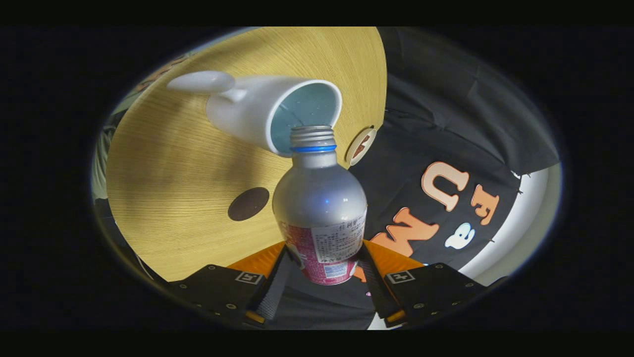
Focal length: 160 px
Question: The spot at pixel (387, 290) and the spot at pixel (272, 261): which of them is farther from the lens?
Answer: The spot at pixel (272, 261)

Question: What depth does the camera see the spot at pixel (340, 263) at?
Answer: About 0.114 meters

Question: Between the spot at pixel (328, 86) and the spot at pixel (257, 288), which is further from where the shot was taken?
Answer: The spot at pixel (328, 86)

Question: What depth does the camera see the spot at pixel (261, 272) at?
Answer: About 0.083 meters

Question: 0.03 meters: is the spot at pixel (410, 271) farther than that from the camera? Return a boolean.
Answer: True

